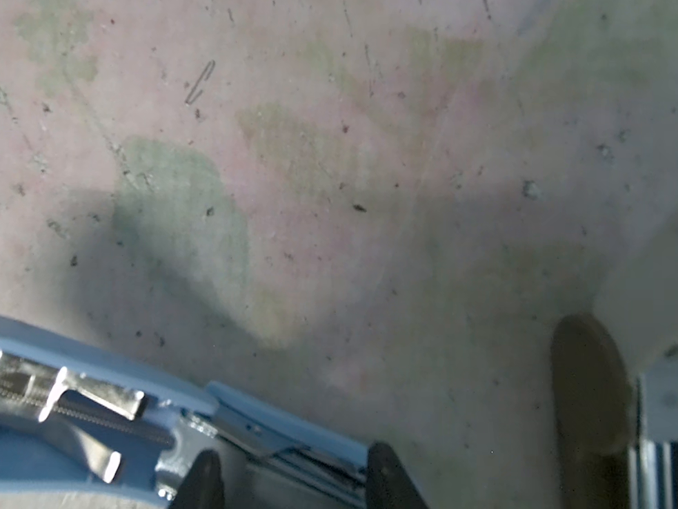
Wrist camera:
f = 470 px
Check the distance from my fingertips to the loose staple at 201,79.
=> Approximately 3.4 in
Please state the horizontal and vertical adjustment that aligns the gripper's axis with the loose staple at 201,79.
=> Left by 0.8 in, then up by 2.4 in
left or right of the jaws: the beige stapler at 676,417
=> Right
